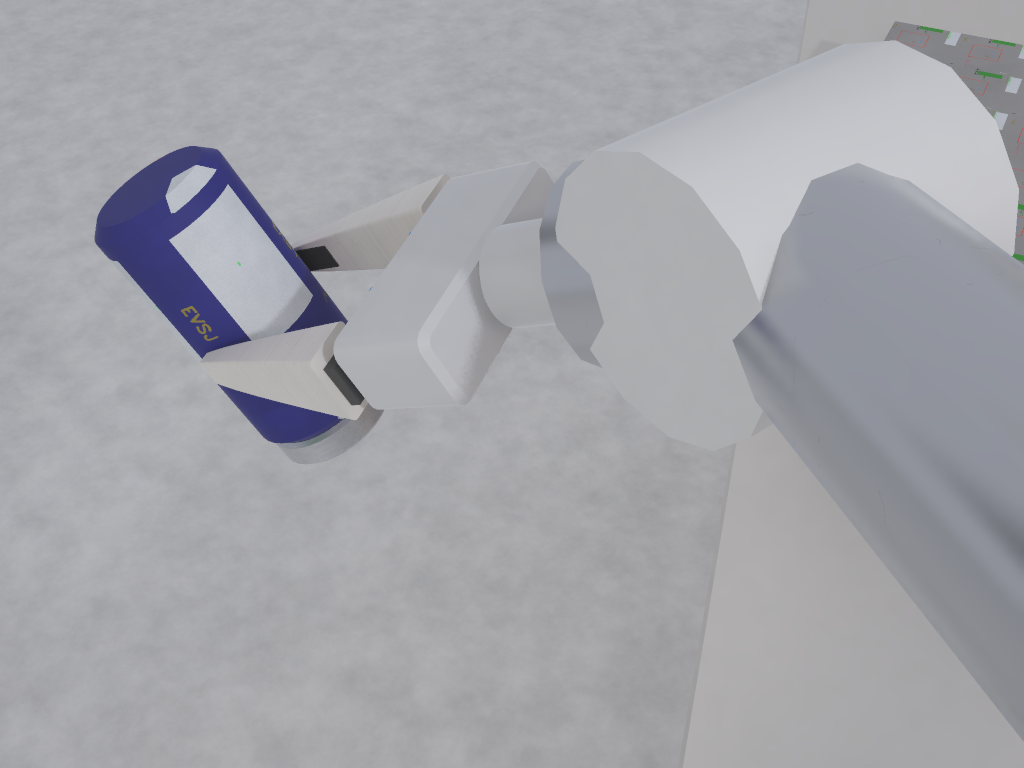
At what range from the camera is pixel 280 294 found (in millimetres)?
540

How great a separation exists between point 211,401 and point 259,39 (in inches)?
50.40

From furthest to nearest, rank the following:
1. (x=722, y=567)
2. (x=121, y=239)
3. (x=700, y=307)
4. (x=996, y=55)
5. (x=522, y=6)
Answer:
1. (x=522, y=6)
2. (x=996, y=55)
3. (x=722, y=567)
4. (x=121, y=239)
5. (x=700, y=307)

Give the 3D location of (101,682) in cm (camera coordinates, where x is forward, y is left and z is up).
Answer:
(163.0, 54.5, -39.6)

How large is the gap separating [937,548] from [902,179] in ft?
0.450

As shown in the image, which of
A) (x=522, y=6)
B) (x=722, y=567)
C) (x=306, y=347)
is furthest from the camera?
(x=522, y=6)

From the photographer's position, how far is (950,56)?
0.864m

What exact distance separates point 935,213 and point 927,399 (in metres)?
0.079

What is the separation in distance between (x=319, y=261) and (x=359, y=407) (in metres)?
0.116

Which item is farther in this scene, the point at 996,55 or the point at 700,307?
the point at 996,55

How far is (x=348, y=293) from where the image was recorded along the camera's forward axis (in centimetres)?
223.1

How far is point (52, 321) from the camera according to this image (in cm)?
219.2

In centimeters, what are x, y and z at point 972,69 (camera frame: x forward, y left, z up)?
(84.9, -31.9, 21.8)

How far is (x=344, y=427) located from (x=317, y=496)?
1.316 meters

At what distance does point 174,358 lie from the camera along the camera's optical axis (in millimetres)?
2110

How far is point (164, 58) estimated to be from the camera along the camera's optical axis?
290.8 centimetres

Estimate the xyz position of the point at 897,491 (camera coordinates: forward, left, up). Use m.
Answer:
(0.276, -0.087, -0.024)

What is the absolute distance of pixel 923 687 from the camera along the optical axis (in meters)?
0.551

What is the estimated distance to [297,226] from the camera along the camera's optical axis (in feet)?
7.839

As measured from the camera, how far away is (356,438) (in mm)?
582

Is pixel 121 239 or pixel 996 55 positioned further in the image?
pixel 996 55

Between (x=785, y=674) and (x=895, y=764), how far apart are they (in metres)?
0.060
